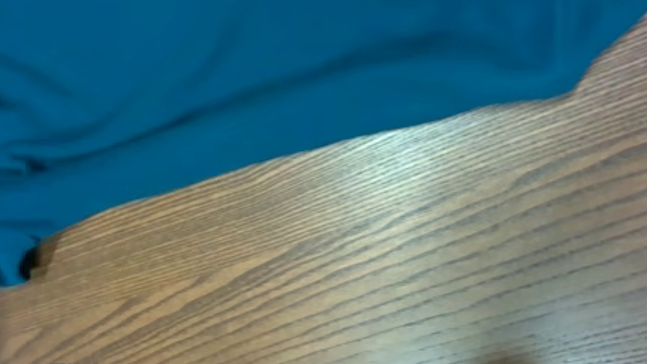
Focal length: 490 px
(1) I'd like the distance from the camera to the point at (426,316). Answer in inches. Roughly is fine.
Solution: 12 inches
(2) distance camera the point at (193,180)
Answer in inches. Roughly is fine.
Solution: 14 inches
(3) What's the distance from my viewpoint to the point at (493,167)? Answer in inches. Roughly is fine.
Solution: 11 inches
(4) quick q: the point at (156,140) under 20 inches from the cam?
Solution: yes
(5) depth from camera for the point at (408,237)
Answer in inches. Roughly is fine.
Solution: 12 inches
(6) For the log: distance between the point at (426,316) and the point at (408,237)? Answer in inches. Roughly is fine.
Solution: 2 inches
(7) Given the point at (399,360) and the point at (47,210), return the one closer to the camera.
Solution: the point at (399,360)
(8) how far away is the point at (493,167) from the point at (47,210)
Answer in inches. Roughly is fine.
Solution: 13 inches
